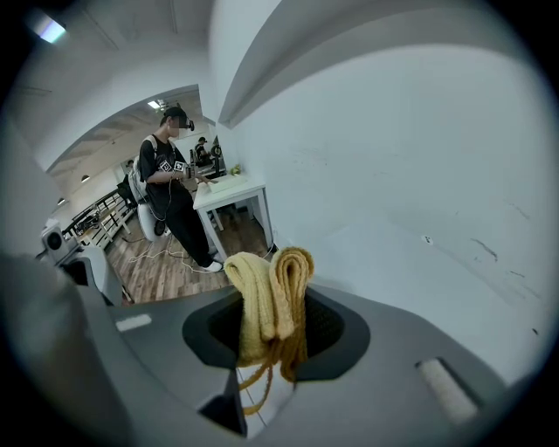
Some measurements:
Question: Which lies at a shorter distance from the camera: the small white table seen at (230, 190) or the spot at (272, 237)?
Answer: the small white table seen at (230, 190)

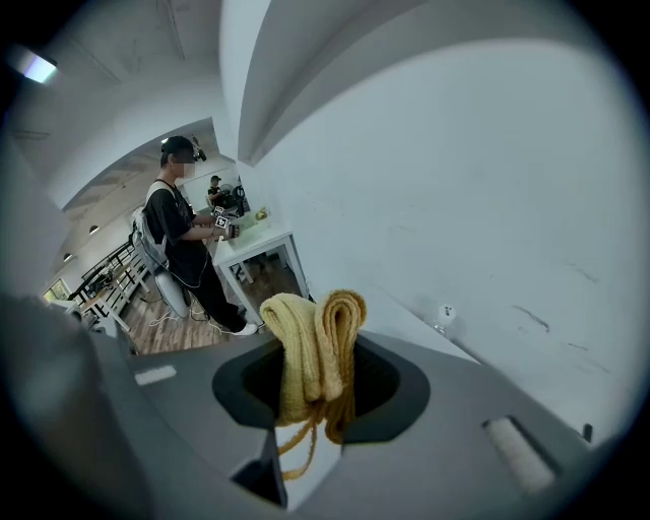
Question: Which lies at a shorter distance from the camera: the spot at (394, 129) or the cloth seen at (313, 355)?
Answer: the cloth seen at (313, 355)

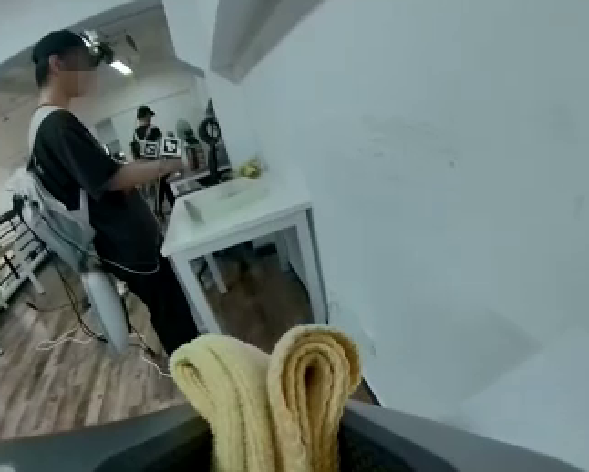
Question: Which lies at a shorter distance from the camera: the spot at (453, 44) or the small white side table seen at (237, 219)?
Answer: the spot at (453, 44)

